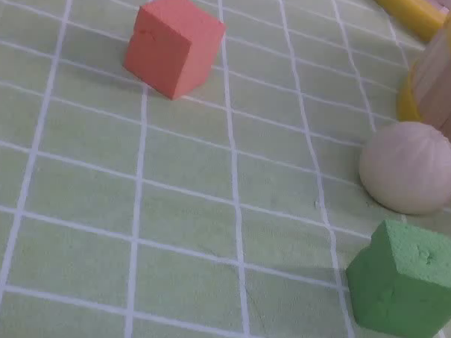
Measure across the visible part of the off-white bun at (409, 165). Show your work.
Physical size ≈ 4.8 cm
Opposite edges: (409, 121), (409, 214)
Size in the image = 214 - 121 = 93 px
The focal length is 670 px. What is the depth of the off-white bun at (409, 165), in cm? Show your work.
Distance = focal length · physical size / size in the image = 670 · 4.8 / 93 = 34.6 cm
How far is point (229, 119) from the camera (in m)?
0.363
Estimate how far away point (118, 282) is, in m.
0.259
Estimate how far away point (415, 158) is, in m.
0.337
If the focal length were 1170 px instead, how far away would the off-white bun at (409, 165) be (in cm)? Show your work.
Distance = focal length · physical size / size in the image = 1170 · 4.8 / 93 = 60.4 cm
